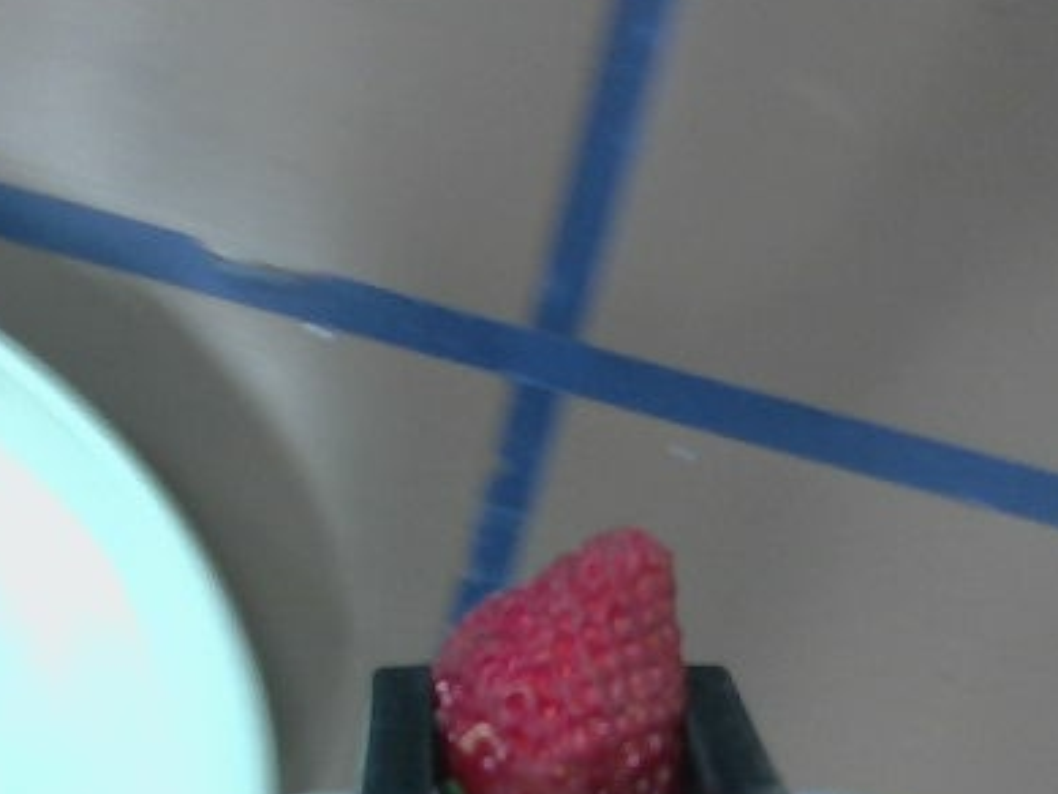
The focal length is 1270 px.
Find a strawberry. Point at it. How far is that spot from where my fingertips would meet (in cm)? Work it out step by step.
Where the fingertips would meet: at (553, 742), depth ≈ 15.9 cm
Strawberry: at (567, 692), depth ≈ 13.3 cm
Ahead = object depth - fingertip depth = 13.3 - 15.9 = -2.6 cm
Right of the fingertips ≈ 0.0 cm
Down from the fingertips ≈ -1.2 cm
Distance = sqrt(ahead^2 + right^2 + down^2) = sqrt((-2.6)^2 + 0.0^2 + (-1.2)^2) = 2.9 cm
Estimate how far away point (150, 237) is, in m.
0.22
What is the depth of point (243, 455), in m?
0.24
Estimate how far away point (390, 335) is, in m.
0.23
